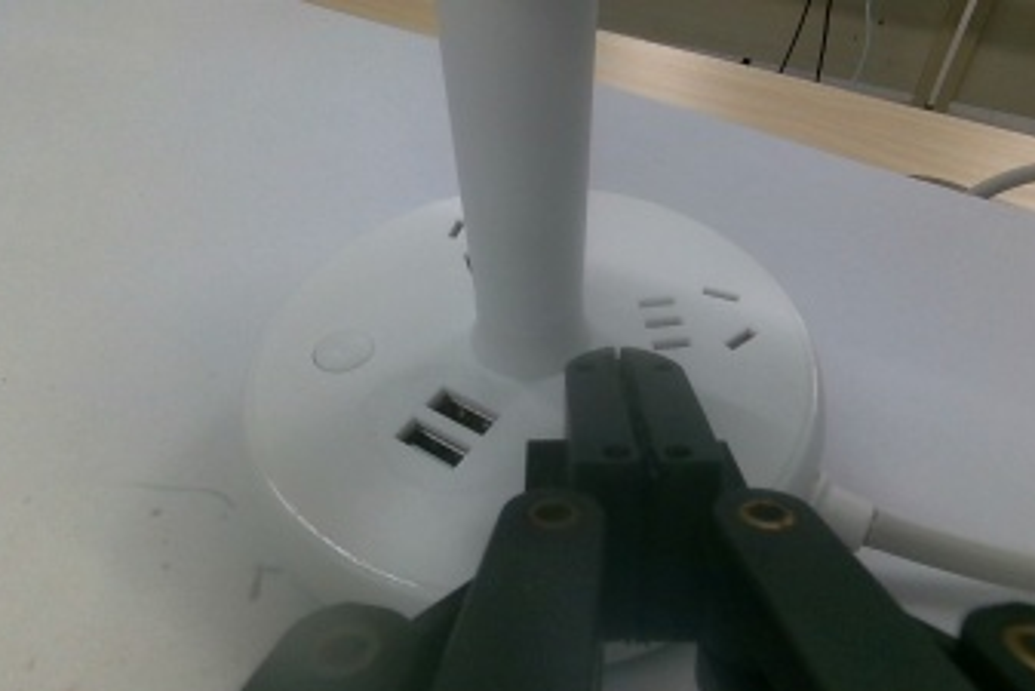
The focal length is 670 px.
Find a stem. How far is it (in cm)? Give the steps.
Position in the image: (520, 185)
Edge pixels: (459, 188), (588, 188)
Size in pixels = 588 - 459 = 129 px
Real size: about 2.0 cm
Distance = focal length * real size / size in pixels = 670 * 2.0 / 129 = 10.4 cm
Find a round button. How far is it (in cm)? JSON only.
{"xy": [342, 351], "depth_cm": 13.2}
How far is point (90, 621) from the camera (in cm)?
12.6
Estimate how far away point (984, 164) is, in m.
0.274
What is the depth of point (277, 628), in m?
0.125
